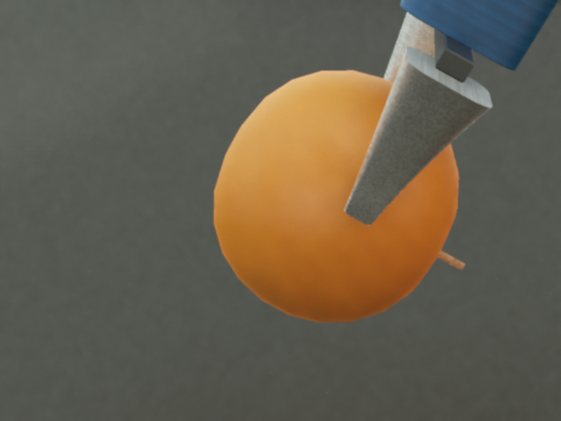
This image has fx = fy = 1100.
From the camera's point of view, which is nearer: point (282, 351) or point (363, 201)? Point (363, 201).
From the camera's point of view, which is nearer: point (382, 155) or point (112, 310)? Point (382, 155).
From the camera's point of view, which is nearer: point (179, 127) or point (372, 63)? Point (179, 127).
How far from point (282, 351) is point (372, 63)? 23.8 in.
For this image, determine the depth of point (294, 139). 12.8 in.
